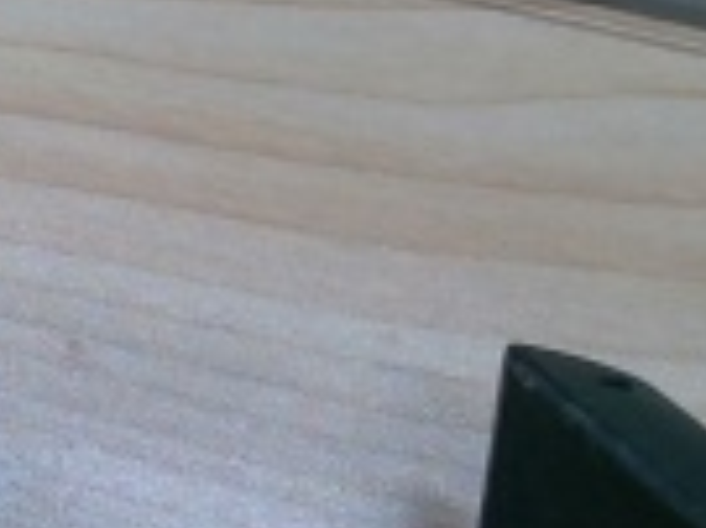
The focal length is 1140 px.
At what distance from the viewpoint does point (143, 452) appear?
0.372 ft

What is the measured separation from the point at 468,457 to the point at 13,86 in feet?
0.23

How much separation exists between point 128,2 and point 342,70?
0.03 m

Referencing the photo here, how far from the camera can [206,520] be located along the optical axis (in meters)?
0.11

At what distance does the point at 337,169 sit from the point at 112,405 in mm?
42

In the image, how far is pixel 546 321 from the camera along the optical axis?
13.3 cm

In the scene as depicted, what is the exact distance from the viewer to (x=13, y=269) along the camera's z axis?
0.12m

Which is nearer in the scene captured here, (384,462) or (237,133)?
(384,462)

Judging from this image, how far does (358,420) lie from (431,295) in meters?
0.02

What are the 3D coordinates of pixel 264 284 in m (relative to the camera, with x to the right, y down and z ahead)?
(-0.010, 0.002, 0.128)

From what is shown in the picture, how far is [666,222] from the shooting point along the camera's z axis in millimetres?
144

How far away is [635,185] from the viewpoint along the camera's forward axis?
14.7cm

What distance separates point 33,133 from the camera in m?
0.14

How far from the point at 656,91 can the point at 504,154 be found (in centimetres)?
2.3

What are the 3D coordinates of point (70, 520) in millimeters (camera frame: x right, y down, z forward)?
(-27, 25, 108)

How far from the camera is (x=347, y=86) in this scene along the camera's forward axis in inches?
5.81

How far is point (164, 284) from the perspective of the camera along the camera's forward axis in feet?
0.41

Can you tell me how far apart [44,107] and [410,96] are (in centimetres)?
4.5

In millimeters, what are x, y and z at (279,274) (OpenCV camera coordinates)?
(-8, 1, 130)
